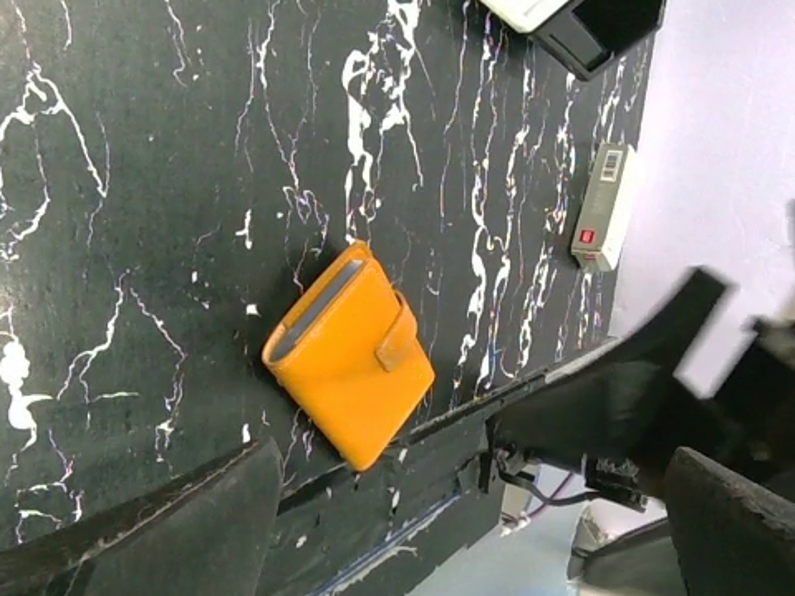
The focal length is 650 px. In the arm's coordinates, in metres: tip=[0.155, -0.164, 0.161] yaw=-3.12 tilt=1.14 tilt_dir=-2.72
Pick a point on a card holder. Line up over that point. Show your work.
Card holder: pixel (351, 358)
Going straight down, the gripper lands at: (62, 314)
Error right in the image ≈ 0.113 m
Error up in the image ≈ -0.066 m
Image right, in the arm's axes = (cos(yaw), sin(yaw)) = (cos(-3.12), sin(-3.12)) = (-1.000, -0.022)
Image up, in the arm's axes = (-sin(yaw), cos(yaw)) = (0.022, -1.000)
Move = error right × image right + error up × image up = 0.113 × (-1.000, -0.022) + (-0.066) × (0.022, -1.000) = (-0.114, 0.064) m
Target = tip + move = (0.155, -0.164) + (-0.114, 0.064) = (0.041, -0.100) m
Length of the move = √((-0.114)² + 0.064²) = 0.131 m
Lined up to begin with (within 0.02 m)? 0.131 ≥ 0.02, so no
